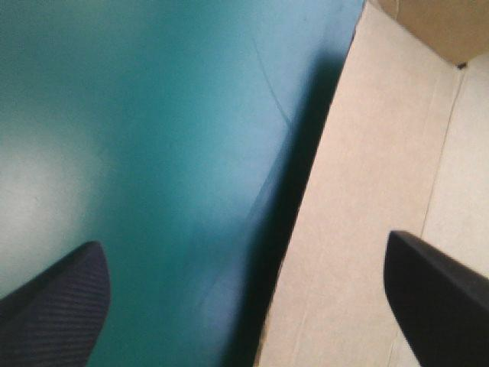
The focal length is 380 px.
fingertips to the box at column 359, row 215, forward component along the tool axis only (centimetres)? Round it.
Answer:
12 centimetres
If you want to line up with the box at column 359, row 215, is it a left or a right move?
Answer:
Right
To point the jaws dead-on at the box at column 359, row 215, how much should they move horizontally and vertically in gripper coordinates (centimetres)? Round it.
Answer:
8 centimetres right, then 5 centimetres down
